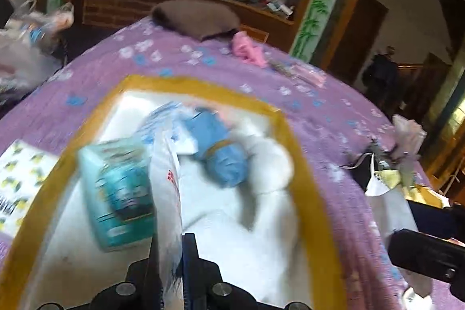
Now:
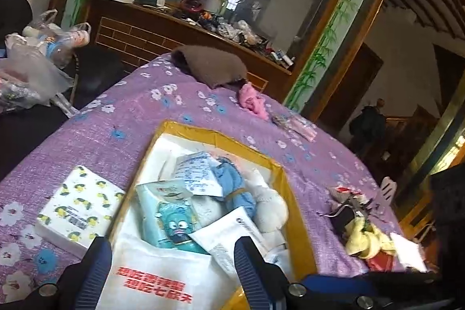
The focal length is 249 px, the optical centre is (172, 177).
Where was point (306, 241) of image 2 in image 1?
[318, 202]
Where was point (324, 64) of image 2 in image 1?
[326, 11]
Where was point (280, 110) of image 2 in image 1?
[282, 58]
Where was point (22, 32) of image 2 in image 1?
[4, 26]
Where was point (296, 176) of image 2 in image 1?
[303, 122]
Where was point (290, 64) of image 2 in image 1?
[289, 14]
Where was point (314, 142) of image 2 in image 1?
[324, 89]
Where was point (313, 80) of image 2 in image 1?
[316, 29]
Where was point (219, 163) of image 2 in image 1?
[196, 113]
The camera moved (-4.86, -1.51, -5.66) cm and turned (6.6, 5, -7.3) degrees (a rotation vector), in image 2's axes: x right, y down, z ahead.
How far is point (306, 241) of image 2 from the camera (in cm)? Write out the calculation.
Same point in image 1: (318, 202)
Lens distortion: too large to triangulate
Depth by eye ~ 22.8 cm
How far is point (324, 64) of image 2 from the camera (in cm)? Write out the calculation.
Same point in image 1: (326, 11)
Lens distortion: too large to triangulate
Depth by eye ~ 116.5 cm
